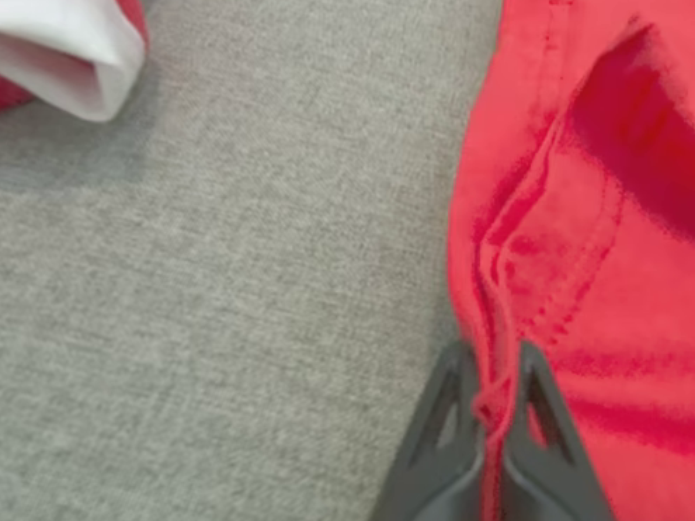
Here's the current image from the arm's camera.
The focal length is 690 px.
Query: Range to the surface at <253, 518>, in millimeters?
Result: 104 millimetres
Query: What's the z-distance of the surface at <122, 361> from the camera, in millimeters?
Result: 120 millimetres
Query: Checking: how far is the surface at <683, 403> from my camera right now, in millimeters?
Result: 111 millimetres
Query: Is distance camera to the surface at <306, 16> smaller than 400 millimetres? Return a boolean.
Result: true
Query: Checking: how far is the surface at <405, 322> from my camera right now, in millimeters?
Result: 128 millimetres
